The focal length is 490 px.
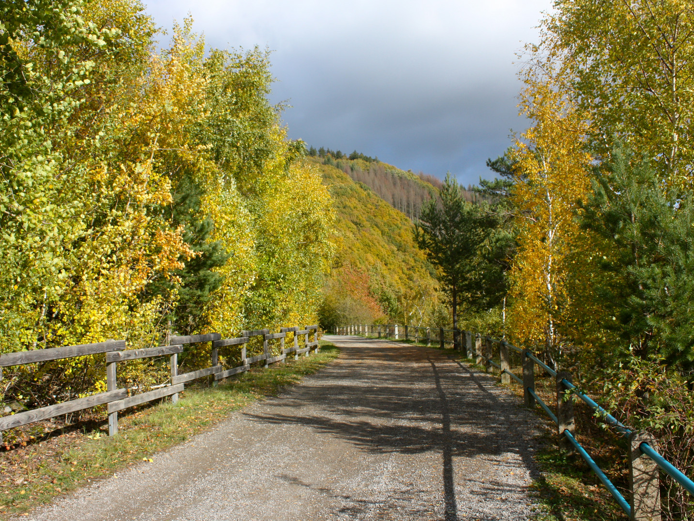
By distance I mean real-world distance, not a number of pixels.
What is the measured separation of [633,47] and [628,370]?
350 inches

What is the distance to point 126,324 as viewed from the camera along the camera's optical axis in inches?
305

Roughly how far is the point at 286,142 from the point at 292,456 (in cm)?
1863

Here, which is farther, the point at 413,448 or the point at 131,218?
the point at 131,218

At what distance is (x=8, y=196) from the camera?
6006mm

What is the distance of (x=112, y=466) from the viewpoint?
5.44 meters

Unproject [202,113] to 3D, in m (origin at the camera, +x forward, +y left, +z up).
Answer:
(12.14, 3.59, 3.66)

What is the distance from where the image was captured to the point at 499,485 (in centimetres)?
505

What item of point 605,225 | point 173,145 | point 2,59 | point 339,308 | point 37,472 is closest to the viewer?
point 37,472

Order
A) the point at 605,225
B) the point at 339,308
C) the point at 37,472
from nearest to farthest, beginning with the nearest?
the point at 37,472
the point at 605,225
the point at 339,308

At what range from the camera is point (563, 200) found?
14463 millimetres

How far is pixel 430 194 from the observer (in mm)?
29849

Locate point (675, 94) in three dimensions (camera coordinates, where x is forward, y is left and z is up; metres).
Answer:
(10.22, -6.70, 3.38)

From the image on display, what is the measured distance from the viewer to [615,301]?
6.72 metres

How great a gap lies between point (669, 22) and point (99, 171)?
11.7 metres

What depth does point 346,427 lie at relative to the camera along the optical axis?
7.53 metres

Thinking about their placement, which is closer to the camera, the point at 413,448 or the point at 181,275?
the point at 413,448

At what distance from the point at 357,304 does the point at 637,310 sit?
50.4 m

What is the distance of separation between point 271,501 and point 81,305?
434 centimetres

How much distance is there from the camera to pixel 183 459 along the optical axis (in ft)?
19.2

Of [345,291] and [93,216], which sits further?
[345,291]

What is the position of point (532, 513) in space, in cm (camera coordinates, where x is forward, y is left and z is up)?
(437, -163, -222)

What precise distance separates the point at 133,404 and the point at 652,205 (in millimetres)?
7670
